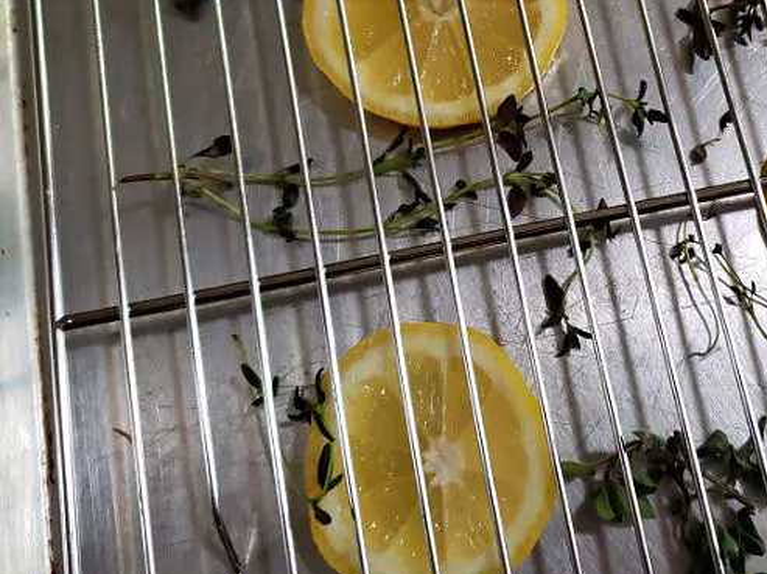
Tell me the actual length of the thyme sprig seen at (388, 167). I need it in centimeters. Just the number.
11.4
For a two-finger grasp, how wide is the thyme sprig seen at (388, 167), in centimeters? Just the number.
2.1
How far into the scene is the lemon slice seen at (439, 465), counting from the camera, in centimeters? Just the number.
36.3
